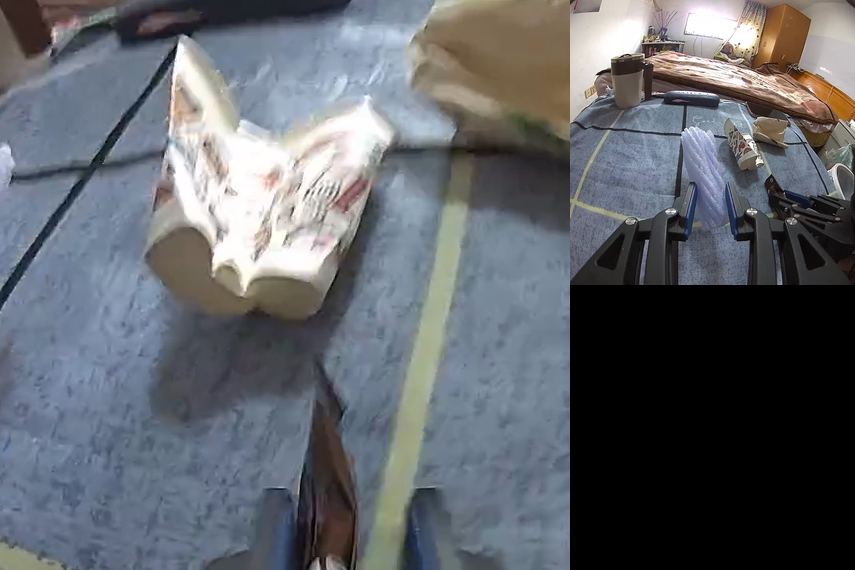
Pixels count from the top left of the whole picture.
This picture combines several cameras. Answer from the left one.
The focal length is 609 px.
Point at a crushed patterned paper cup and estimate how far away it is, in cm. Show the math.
Pixel: (259, 210)
Opposite edges: (162, 163), (356, 229)
Size in pixels = sqrt((356 - 162)**2 + (229 - 163)**2) = 205 px
Actual size ~ 5.3 cm
Depth = focal length * actual size / size in pixels = 609 * 5.3 / 205 = 15.7 cm
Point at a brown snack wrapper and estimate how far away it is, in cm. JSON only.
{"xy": [324, 544], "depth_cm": 11.5}
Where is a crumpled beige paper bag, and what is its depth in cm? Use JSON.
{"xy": [564, 83], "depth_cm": 16.5}
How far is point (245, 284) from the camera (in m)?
0.143
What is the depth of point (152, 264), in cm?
14.4
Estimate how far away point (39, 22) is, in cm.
28.2
